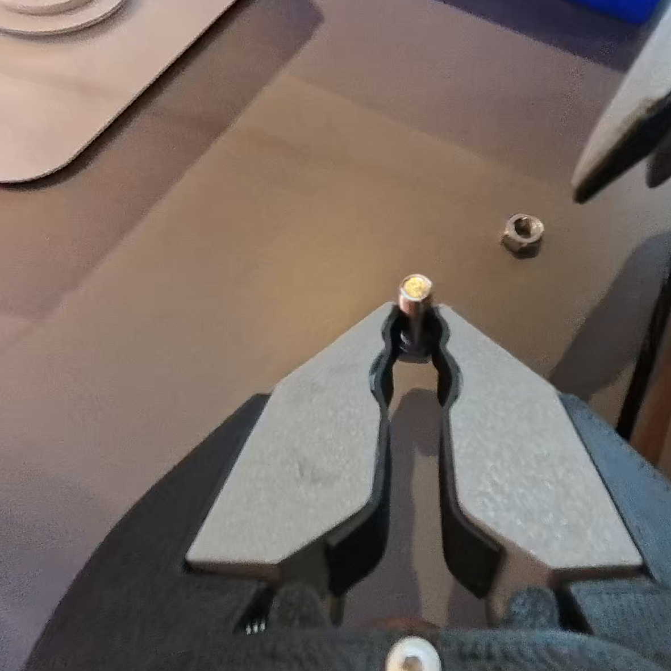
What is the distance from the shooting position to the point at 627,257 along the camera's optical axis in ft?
0.651

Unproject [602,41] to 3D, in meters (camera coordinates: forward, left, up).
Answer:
(0.250, -0.160, 0.174)

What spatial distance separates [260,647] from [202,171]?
0.728 feet

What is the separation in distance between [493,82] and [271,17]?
13.0 centimetres

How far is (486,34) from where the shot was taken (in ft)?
0.849

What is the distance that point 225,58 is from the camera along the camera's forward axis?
264 mm

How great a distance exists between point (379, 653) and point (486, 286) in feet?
0.572

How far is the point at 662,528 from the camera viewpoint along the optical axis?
2.35 inches

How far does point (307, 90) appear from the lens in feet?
0.826

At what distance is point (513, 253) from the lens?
0.205 metres

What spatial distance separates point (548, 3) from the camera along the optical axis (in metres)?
0.264

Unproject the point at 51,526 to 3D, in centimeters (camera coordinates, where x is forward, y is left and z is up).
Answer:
(18.3, 9.7, -6.8)

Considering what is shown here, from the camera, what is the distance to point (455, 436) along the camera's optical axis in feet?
0.271

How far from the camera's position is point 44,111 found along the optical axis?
0.829ft

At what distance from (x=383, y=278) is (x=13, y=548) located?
16.8 centimetres

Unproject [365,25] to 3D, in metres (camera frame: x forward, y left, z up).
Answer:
(0.267, -0.022, 0.176)

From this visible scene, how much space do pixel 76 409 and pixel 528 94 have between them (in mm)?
264
